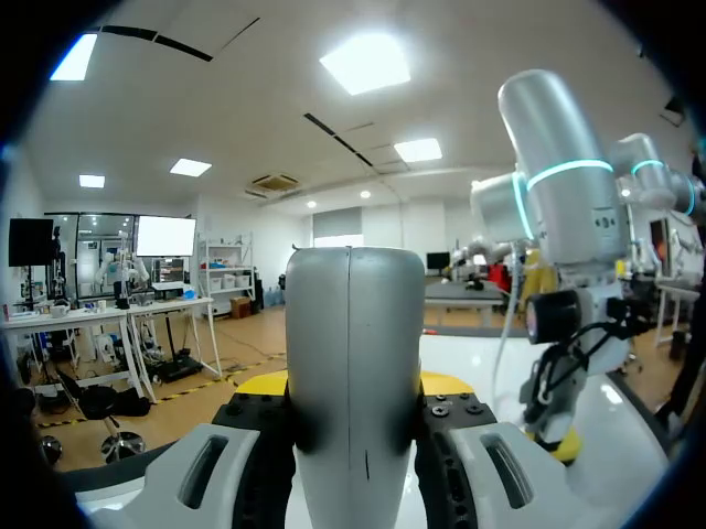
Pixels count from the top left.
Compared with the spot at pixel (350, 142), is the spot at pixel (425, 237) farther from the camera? yes
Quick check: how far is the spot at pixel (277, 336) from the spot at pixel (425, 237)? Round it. 3.6 m or so.
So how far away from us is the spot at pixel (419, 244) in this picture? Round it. Looks like 4.9 m.
